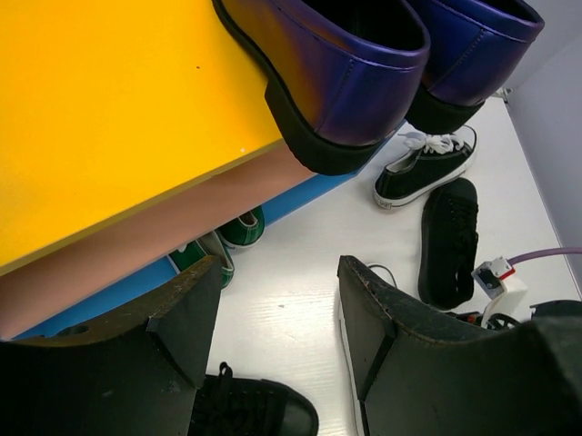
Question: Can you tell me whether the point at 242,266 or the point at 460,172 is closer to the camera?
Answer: The point at 242,266

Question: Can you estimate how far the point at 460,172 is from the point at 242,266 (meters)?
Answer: 0.415 meters

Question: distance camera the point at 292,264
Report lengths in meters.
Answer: 0.530 meters

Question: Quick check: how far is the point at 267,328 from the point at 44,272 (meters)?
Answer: 0.274 meters

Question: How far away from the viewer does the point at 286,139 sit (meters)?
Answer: 0.268 meters

